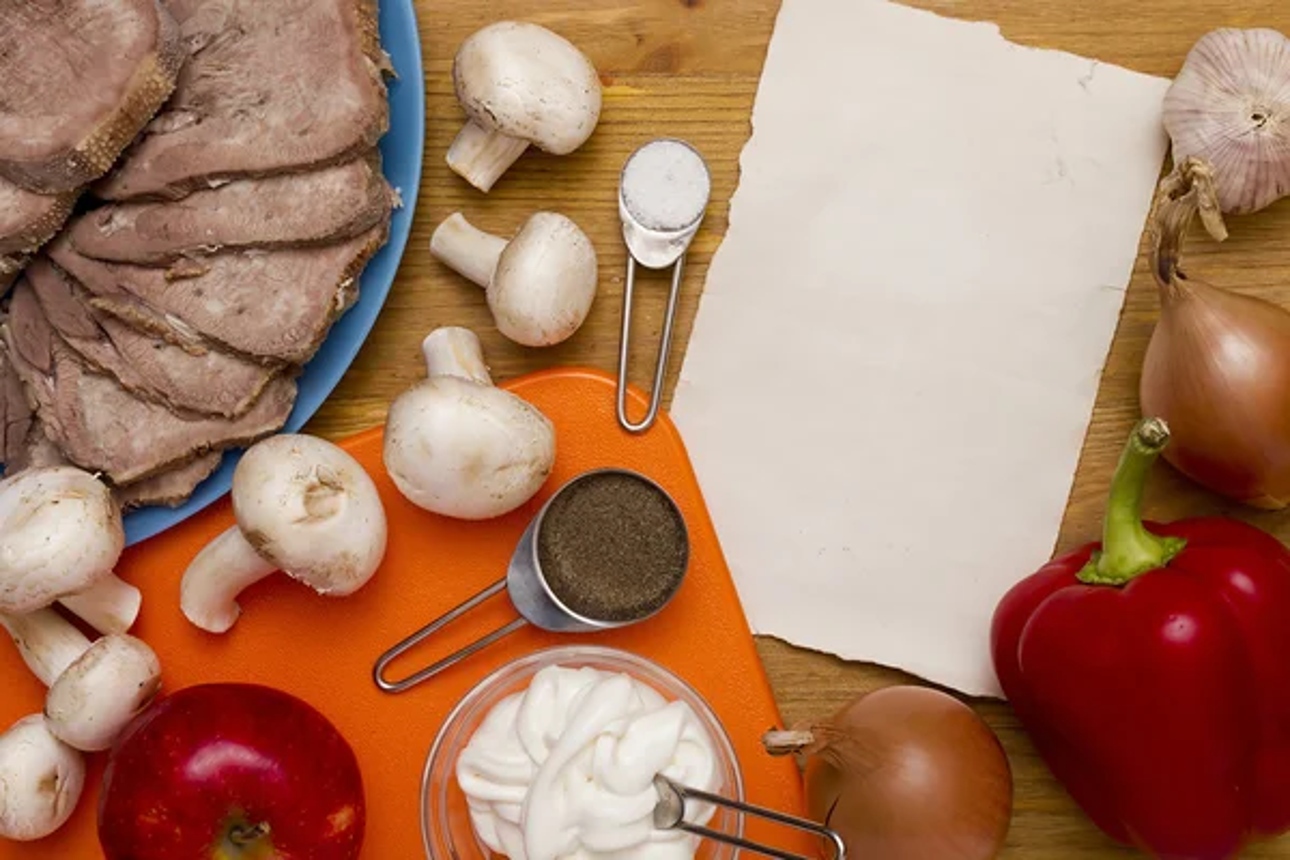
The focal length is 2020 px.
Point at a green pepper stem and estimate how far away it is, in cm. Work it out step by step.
Pixel: (1127, 514)
Opposite edges: (1119, 583), (1151, 418)
Span in pixels = sqrt((1151 - 1119)^2 + (583 - 418)^2) = 168 px
Physical span: about 4.7 cm
Distance from the camera = focal length * physical span / span in pixels = 2020 * 4.7 / 168 = 56.5 cm
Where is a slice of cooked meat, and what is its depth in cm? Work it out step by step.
Pixel: (233, 297)
Opposite edges: (78, 280), (353, 293)
Span in pixels = sqrt((353 - 78)^2 + (293 - 280)^2) = 275 px
Physical span: about 7.7 cm
Distance from the camera = focal length * physical span / span in pixels = 2020 * 7.7 / 275 = 56.6 cm
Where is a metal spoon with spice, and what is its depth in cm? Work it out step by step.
Pixel: (579, 566)
Opposite edges: (377, 682), (680, 510)
Span in pixels = sqrt((680 - 377)^2 + (682 - 510)^2) = 348 px
Physical span: about 10.0 cm
Distance from the camera = focal length * physical span / span in pixels = 2020 * 10.0 / 348 = 58.0 cm
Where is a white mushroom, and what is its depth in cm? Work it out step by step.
Pixel: (289, 527)
Opposite edges: (181, 607), (364, 471)
Span in pixels = sqrt((364 - 181)^2 + (607 - 471)^2) = 228 px
Physical span: about 6.3 cm
Distance from the camera = focal length * physical span / span in pixels = 2020 * 6.3 / 228 = 55.8 cm
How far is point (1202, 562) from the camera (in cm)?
56.2
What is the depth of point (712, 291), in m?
0.61
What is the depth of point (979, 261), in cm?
60.7
